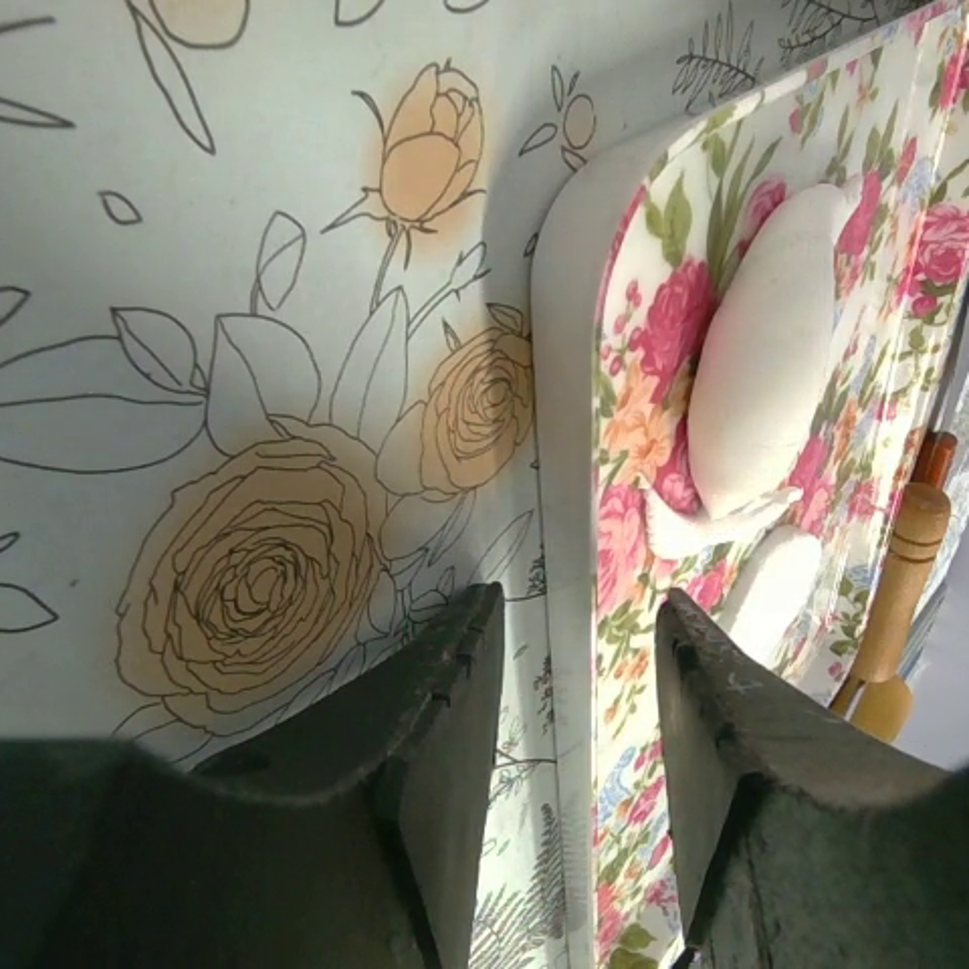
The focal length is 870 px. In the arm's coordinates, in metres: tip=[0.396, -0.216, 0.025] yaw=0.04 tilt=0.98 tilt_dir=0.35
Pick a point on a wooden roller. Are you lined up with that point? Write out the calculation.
Wooden roller: at (875, 685)
Where the gripper would land if it went straight down: (510, 572)
Offset right in the picture ≈ 0.295 m
Offset up in the picture ≈ -0.285 m
Picture right, in the arm's axes = (cos(yaw), sin(yaw)) = (cos(0.04), sin(0.04)) = (0.999, 0.040)
Picture up, in the arm's axes = (-sin(yaw), cos(yaw)) = (-0.040, 0.999)
Move = offset right × picture right + offset up × picture up = 0.295 × (0.999, 0.040) + (-0.285) × (-0.040, 0.999) = (0.306, -0.273) m
Goal = tip + move = (0.396, -0.216) + (0.306, -0.273) = (0.702, -0.489) m
Length of the move = √(0.306² + (-0.273)²) = 0.410 m
Lined up (within 0.02 m)? 0.410 ≥ 0.02, so no
